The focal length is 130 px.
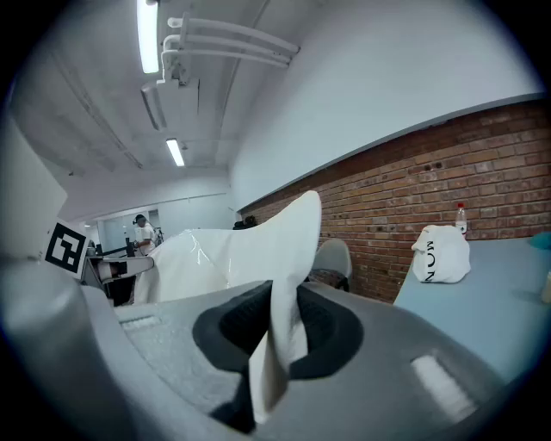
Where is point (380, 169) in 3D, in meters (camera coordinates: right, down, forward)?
(0.711, -0.337, 0.731)

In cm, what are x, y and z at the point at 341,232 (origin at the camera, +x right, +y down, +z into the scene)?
(58.7, 13.9, 113.2)

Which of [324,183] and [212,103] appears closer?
[324,183]

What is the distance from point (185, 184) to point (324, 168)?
402.4cm

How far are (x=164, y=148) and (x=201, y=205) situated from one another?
1.903 metres

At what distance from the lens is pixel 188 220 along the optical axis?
3473mm

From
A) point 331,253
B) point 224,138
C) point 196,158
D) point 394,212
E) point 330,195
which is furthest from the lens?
point 196,158

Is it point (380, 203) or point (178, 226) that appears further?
point (178, 226)

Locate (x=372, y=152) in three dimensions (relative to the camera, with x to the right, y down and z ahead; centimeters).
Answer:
(67.2, -47.0, 75.0)

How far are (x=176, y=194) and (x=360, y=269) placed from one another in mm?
4566

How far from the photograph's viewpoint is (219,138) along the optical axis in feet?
8.544

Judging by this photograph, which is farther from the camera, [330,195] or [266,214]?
[266,214]

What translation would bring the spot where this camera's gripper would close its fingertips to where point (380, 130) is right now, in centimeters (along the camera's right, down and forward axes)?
(61.2, -56.8, 45.2)

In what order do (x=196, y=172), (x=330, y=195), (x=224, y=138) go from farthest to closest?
(x=196, y=172) → (x=224, y=138) → (x=330, y=195)

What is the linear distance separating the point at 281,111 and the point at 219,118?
151.4 cm

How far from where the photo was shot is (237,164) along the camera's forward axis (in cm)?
307.3

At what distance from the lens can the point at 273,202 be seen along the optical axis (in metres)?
2.155

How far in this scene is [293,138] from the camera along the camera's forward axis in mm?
1222

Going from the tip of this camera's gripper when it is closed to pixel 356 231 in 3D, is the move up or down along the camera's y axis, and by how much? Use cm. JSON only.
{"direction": "down", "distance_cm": 5.8}

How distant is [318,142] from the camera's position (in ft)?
3.221

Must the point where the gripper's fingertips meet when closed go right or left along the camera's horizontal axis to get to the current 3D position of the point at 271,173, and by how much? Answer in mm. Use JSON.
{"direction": "left", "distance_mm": 80}

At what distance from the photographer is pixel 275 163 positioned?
1.593 m

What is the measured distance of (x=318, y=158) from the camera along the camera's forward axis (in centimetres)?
102.7

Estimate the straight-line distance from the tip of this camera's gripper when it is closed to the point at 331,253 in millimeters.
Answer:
1071

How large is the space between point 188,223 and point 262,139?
10.775 feet

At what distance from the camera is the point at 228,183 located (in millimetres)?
4155

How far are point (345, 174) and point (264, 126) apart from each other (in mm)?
1386
